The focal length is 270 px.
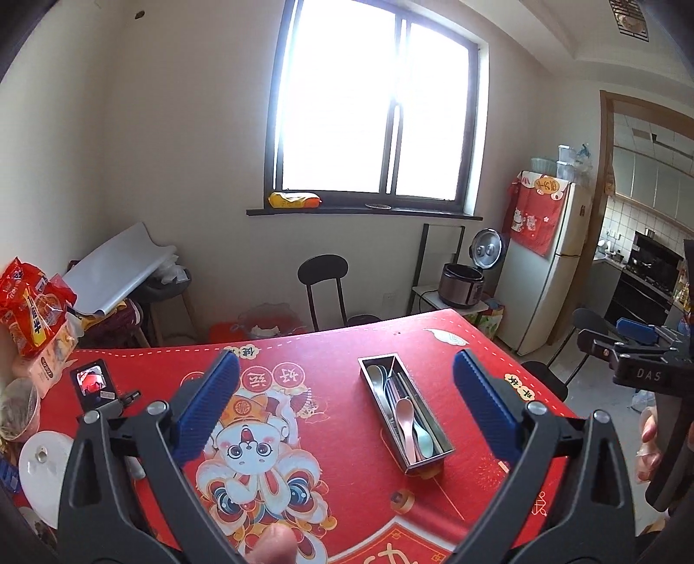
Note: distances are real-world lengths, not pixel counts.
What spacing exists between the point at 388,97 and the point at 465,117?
0.670 metres

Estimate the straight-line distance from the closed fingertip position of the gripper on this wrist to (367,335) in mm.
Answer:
625

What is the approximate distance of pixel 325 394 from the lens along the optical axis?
534mm

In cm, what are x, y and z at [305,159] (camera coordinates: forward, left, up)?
(131.9, 22.3, 63.7)

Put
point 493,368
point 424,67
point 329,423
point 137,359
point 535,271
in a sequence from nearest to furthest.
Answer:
point 329,423 < point 137,359 < point 493,368 < point 424,67 < point 535,271

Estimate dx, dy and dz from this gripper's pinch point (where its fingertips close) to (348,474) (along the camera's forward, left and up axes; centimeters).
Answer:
(23.3, -0.2, -29.5)

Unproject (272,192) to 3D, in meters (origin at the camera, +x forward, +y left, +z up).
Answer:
(1.277, 0.380, 0.437)

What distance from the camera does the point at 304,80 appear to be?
3.629 feet

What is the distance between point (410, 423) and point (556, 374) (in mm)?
1958

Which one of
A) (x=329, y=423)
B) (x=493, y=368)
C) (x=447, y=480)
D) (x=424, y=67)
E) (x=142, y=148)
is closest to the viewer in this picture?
(x=447, y=480)

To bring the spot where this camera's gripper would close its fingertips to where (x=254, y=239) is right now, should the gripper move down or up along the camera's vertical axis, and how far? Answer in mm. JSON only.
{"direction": "up", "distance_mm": 227}

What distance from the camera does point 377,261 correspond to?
5.219 feet

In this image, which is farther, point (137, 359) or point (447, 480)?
point (137, 359)

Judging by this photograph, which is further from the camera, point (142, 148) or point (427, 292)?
point (427, 292)

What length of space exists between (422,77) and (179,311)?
1.990m

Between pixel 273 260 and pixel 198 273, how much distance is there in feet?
1.304

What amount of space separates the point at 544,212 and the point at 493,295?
0.841 m

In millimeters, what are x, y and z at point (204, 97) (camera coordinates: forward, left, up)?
(894, 659, 838)

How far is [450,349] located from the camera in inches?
27.70

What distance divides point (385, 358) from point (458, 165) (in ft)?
5.470

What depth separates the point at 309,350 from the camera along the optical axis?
65.8 cm

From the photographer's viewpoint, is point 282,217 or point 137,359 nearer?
point 137,359

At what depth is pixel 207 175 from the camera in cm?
105.6

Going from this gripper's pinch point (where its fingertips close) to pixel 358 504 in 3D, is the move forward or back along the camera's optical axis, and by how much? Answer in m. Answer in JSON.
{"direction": "forward", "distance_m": 0.180}

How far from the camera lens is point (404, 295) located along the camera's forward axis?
1.798 meters

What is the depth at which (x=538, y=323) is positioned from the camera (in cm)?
164.8

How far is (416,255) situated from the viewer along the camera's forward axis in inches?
66.54
